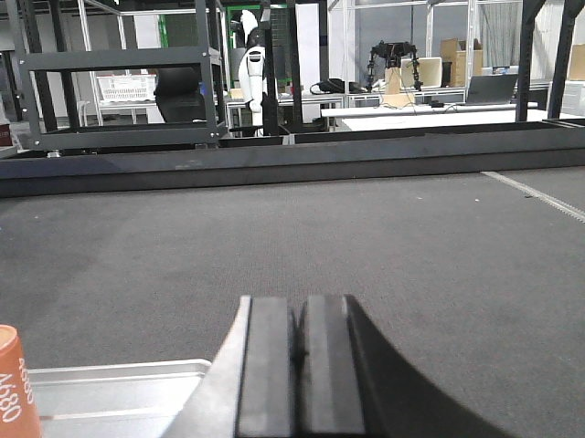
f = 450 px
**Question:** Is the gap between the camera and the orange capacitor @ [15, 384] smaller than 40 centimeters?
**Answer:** yes

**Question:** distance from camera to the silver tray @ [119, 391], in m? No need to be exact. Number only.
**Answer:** 0.35

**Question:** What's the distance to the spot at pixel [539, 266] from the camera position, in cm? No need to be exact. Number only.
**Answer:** 52

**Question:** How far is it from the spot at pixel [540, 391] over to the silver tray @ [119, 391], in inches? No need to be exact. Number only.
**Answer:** 12

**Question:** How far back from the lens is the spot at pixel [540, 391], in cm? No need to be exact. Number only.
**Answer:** 33

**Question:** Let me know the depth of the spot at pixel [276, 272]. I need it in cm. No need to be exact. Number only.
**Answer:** 55

